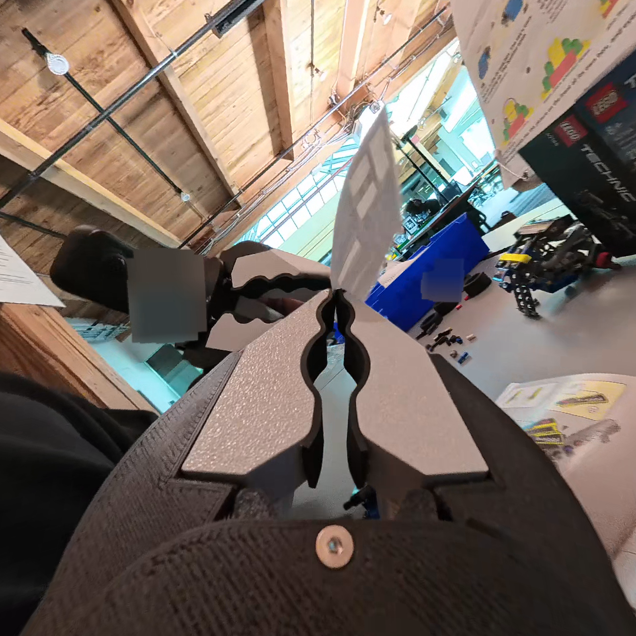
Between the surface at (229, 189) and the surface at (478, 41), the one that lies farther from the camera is the surface at (229, 189).
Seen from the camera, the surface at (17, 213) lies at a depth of 3.13 m.
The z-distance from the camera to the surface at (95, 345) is 4.87 m.
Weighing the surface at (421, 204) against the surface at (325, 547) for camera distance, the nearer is the surface at (325, 547).
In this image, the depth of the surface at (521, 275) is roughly 0.33 m.
